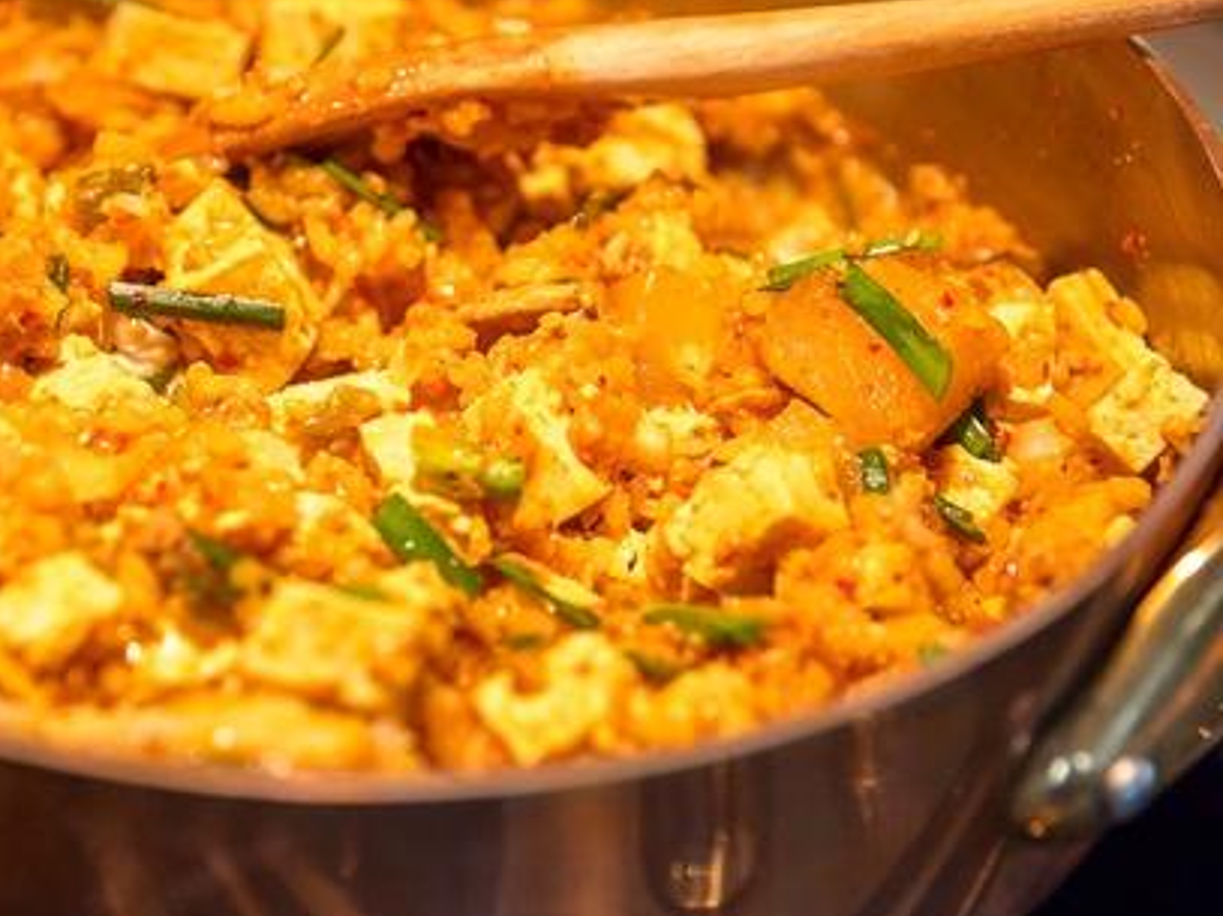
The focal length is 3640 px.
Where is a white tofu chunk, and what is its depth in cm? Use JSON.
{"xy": [241, 271], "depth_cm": 52.5}
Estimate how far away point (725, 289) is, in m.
0.530
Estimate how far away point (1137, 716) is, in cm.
43.6
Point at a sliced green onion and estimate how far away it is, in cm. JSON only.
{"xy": [193, 307], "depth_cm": 52.0}
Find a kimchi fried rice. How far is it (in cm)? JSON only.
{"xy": [347, 397], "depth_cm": 51.1}
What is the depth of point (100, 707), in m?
0.442
